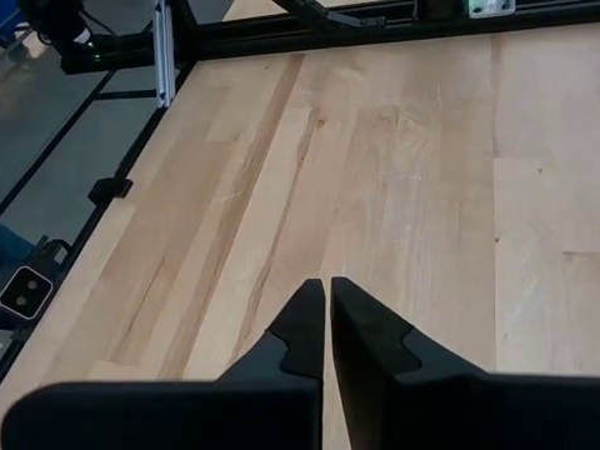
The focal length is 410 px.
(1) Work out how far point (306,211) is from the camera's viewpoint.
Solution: 0.402 m or so.
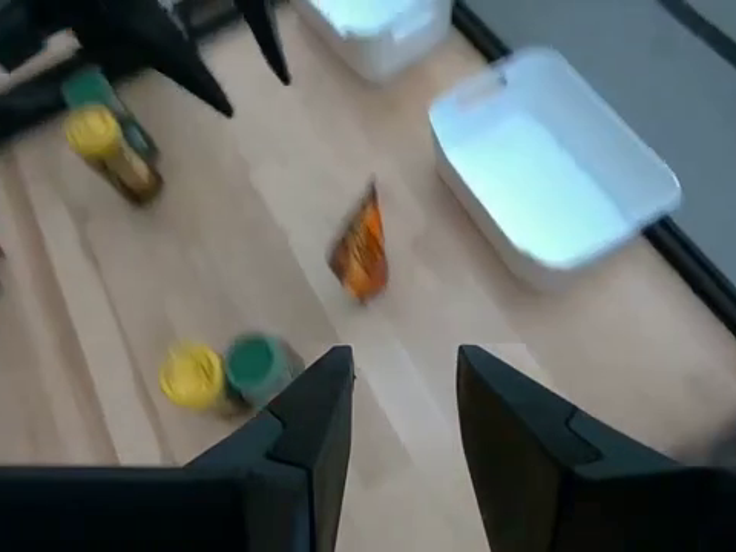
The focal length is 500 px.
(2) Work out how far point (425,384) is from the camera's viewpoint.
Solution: 0.451 m or so.
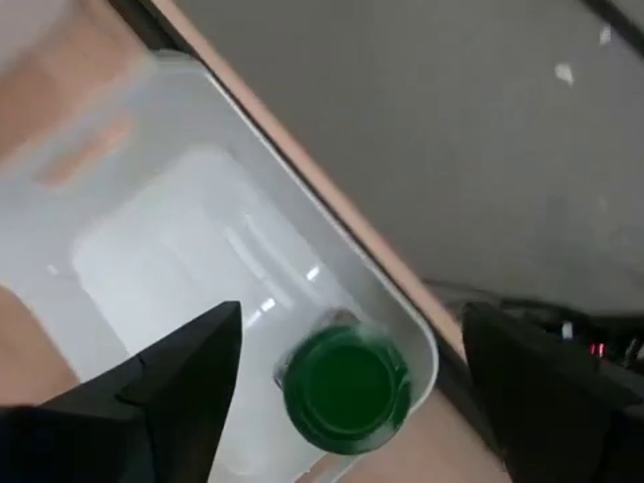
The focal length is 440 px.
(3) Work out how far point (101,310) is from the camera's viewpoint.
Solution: 0.258 m or so.
